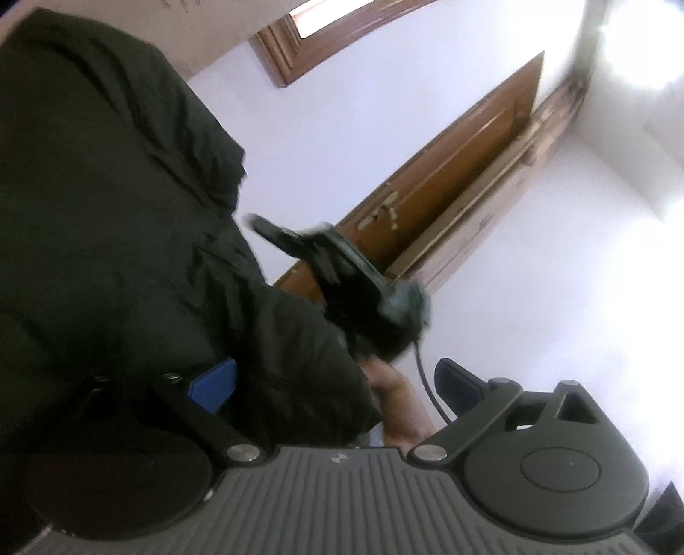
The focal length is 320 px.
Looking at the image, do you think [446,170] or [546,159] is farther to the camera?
[546,159]

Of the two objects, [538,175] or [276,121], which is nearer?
[276,121]

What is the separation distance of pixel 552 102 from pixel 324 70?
153.1 centimetres

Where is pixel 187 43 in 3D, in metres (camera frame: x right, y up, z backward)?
(-0.203, 0.325, -0.298)

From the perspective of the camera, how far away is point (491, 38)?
66.3 cm

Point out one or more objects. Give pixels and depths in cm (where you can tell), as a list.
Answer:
- garment (107, 214)
- wooden door (449, 179): 114.1 cm

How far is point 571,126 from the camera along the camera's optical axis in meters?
1.491

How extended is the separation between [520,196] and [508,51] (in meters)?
0.830

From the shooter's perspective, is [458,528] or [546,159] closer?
[458,528]

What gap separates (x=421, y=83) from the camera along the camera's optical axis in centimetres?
66.8

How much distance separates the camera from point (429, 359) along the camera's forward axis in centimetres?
147.1

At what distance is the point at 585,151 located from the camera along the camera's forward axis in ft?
4.957

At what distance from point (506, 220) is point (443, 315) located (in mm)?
637

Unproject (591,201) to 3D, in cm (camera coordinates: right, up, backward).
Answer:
(155.2, 50.8, -143.8)

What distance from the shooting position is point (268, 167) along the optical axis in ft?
1.945

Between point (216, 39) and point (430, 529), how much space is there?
505 millimetres

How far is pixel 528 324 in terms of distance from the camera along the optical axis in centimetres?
138.4

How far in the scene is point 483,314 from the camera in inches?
57.41
